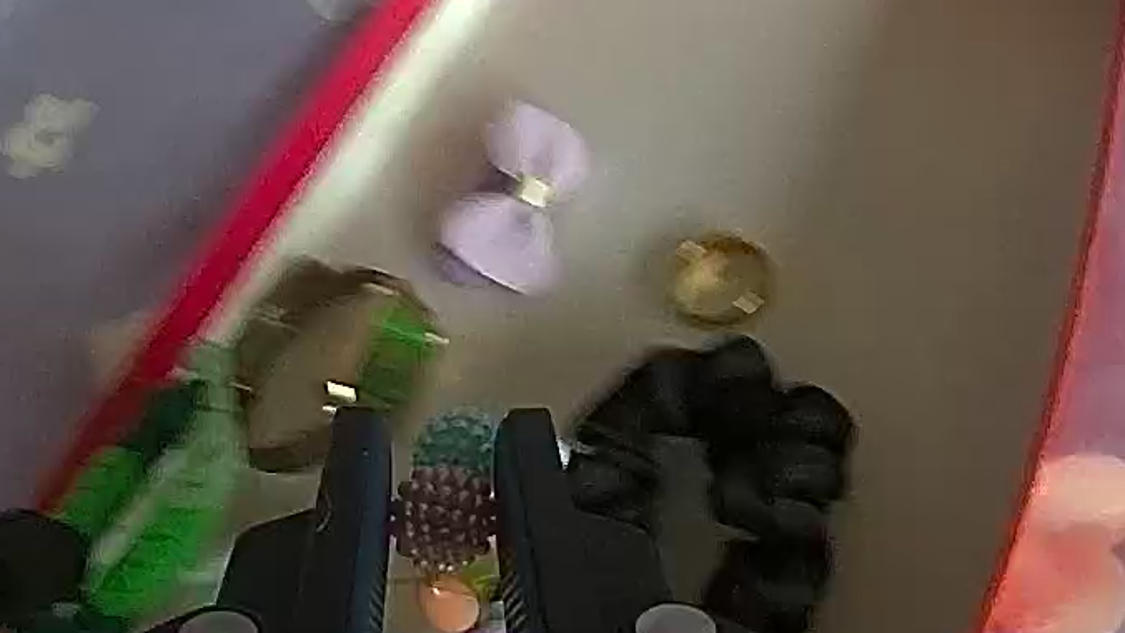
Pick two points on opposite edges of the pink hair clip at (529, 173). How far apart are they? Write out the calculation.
Physical span ≈ 4.7 cm
Opposite edges: (487, 281), (553, 115)
Span in pixels = √((553 − 487)² + (281 − 115)²) = 179 px
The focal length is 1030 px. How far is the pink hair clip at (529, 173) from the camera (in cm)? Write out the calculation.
Depth = focal length × physical span / span in pixels = 1030 × 4.7 / 179 = 27.0 cm
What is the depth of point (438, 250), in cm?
27.2
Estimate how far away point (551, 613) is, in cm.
8.1
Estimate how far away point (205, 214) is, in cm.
32.2
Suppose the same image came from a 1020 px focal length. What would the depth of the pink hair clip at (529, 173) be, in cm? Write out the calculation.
Depth = focal length × physical span / span in pixels = 1020 × 4.7 / 179 = 26.8 cm
